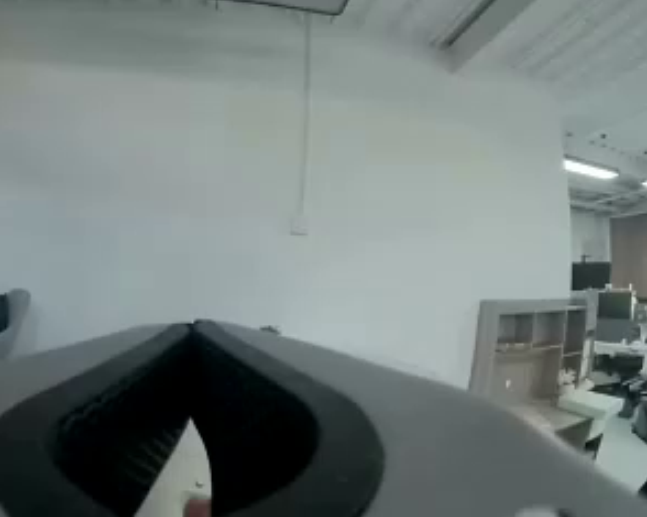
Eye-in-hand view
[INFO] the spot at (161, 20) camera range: 1.36 m
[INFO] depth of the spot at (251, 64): 1.53 m
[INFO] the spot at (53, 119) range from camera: 1.18 m
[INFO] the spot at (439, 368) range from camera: 1.89 m
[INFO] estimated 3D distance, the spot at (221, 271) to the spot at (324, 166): 0.73 m
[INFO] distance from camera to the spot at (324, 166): 1.67 m
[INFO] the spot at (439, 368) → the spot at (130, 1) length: 2.69 m
